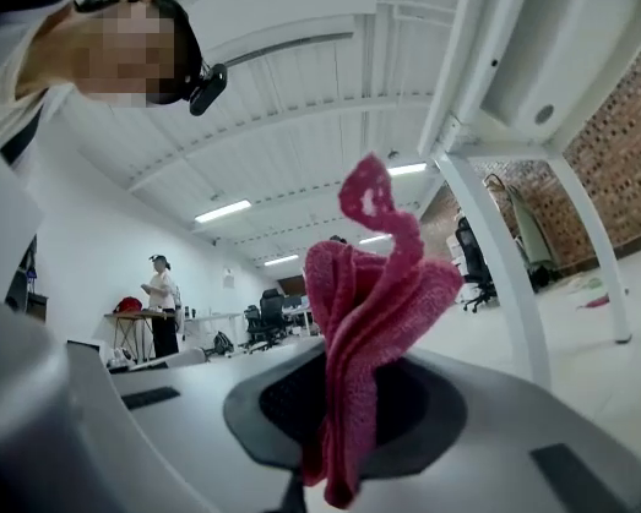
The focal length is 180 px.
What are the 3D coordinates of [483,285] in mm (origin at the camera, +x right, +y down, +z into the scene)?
(2011, 397, 1767)

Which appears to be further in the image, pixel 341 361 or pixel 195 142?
pixel 195 142

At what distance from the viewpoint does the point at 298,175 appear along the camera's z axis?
3.304 metres

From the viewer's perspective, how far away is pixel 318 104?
2.026 metres

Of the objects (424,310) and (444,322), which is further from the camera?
(444,322)

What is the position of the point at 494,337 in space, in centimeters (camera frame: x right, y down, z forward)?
(110.5, 55.1, 83.4)

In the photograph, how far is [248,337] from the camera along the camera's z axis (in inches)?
201.21

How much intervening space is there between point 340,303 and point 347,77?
2.744 meters

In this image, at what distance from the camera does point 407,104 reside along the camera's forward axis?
6.130 feet

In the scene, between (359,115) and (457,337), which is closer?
(457,337)

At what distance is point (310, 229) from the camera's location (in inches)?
212.73

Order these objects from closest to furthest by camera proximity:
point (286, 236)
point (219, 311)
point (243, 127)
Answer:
point (243, 127) < point (219, 311) < point (286, 236)

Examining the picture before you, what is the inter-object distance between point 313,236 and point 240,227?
2.217m

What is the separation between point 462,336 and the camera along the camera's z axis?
1158 millimetres

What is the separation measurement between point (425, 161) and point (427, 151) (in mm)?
3781

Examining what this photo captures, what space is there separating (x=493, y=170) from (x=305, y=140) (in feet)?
9.540

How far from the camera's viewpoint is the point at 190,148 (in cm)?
223.5

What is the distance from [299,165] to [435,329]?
323.3 cm

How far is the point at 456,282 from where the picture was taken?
2.60 inches

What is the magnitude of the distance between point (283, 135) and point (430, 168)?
315.8 cm

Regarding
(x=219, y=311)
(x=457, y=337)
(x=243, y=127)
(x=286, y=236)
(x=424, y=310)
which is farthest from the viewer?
(x=286, y=236)

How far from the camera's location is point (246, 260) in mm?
6164

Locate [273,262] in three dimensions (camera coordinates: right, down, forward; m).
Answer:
(-1.561, 0.210, 6.176)
